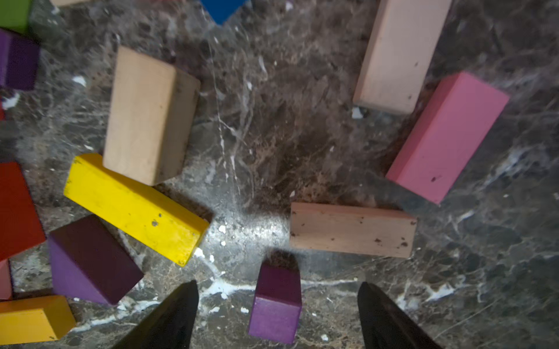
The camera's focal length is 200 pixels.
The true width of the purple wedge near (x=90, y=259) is 6.0 cm.
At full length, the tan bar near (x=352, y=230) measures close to 7.6 cm.
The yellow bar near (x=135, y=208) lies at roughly 12.8 cm from the camera.
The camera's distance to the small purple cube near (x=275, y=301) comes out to 11.7 cm.
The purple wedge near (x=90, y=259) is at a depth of 13.3 cm.
